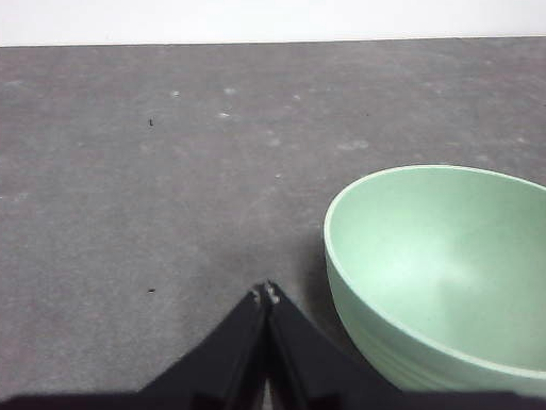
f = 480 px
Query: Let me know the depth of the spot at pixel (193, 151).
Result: 0.448 meters.
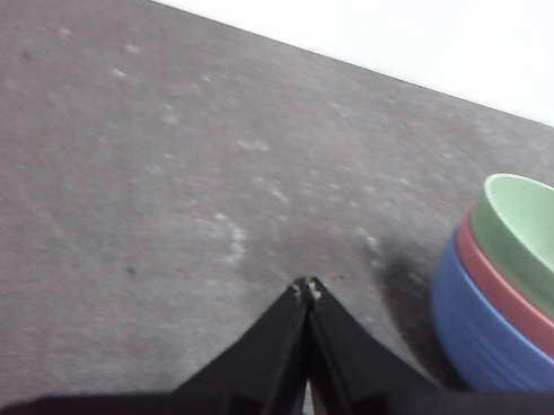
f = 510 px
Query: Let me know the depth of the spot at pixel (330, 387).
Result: 0.091 meters.
